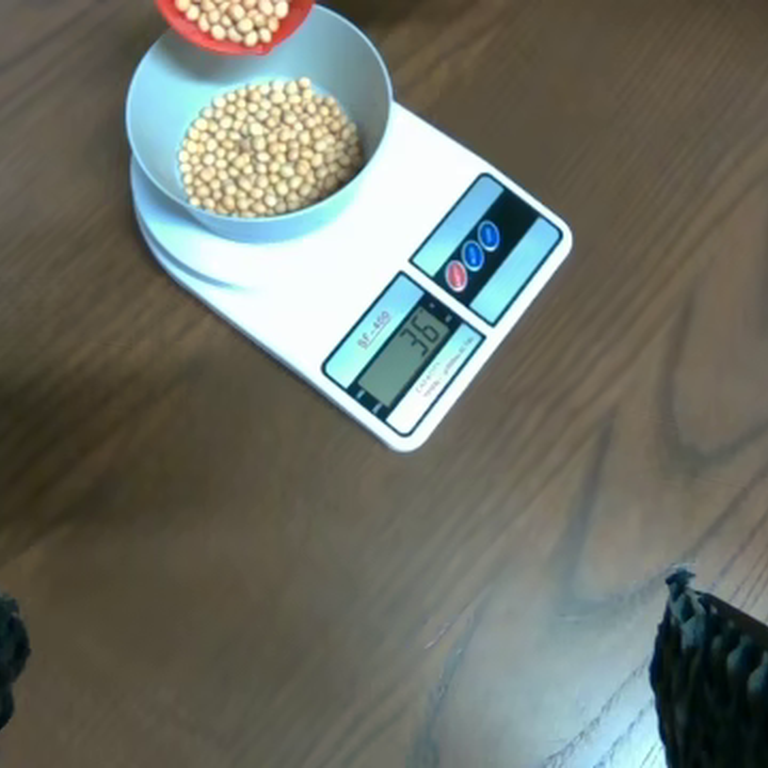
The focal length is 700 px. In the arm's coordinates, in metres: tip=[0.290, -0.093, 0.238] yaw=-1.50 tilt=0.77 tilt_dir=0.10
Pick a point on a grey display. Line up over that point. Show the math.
Grey display: at (417, 340)
Where the gripper would land: (353, 612)
Gap right in the image ~ 0.032 m
Gap up in the image ~ 0.129 m
Image right, in the arm's axes = (cos(yaw), sin(yaw)) = (cos(-1.50), sin(-1.50)) = (0.071, -0.997)
Image up, in the arm's axes = (-sin(yaw), cos(yaw)) = (0.997, 0.071)
Move = gap right * image right + gap up * image up = 0.032 * (0.071, -0.997) + 0.129 * (0.997, 0.071) = (0.131, -0.023) m
New position = tip + move = (0.290, -0.093) + (0.131, -0.023) = (0.421, -0.116) m
Length of the move = sqrt(0.131**2 + (-0.023)**2) = 0.133 m
Lined up before the move (within 0.02 m)? 0.133 >= 0.02, so no
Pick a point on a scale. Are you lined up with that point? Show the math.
Scale: at (293, 321)
Where the gripper would land: (353, 612)
Gap right in the image ~ -0.029 m
Gap up in the image ~ 0.137 m
Image right, in the arm's axes = (cos(yaw), sin(yaw)) = (cos(-1.50), sin(-1.50)) = (0.071, -0.997)
Image up, in the arm's axes = (-sin(yaw), cos(yaw)) = (0.997, 0.071)
Move = gap right * image right + gap up * image up = -0.029 * (0.071, -0.997) + 0.137 * (0.997, 0.071) = (0.135, 0.039) m
New position = tip + move = (0.290, -0.093) + (0.135, 0.039) = (0.425, -0.054) m
Length of the move = sqrt(0.135**2 + 0.039**2) = 0.141 m
Lined up (within 0.02 m)? 0.141 >= 0.02, so no
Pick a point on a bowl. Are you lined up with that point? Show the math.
Bowl: at (150, 118)
Where the gripper would land: (353, 612)
Gap right in the image ~ -0.094 m
Gap up in the image ~ 0.219 m
Image right, in the arm's axes = (cos(yaw), sin(yaw)) = (cos(-1.50), sin(-1.50)) = (0.071, -0.997)
Image up, in the arm's axes = (-sin(yaw), cos(yaw)) = (0.997, 0.071)
Move = gap right * image right + gap up * image up = -0.094 * (0.071, -0.997) + 0.219 * (0.997, 0.071) = (0.212, 0.109) m
New position = tip + move = (0.290, -0.093) + (0.212, 0.109) = (0.502, 0.016) m
Length of the move = sqrt(0.212**2 + 0.109**2) = 0.238 m
Lined up (within 0.02 m)? 0.238 >= 0.02, so no
